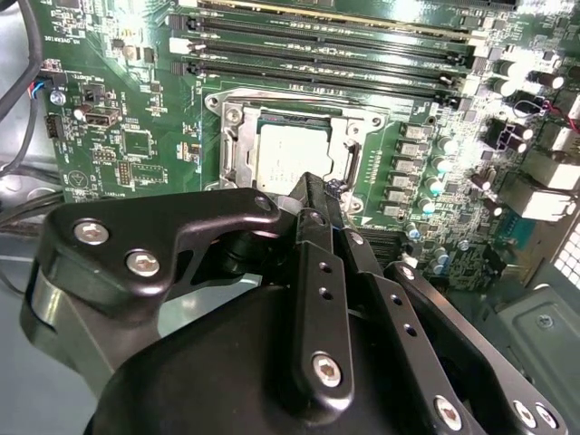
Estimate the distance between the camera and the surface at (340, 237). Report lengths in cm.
12.3 cm
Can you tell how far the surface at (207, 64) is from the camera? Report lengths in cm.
19.0 cm
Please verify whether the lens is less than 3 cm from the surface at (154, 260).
no
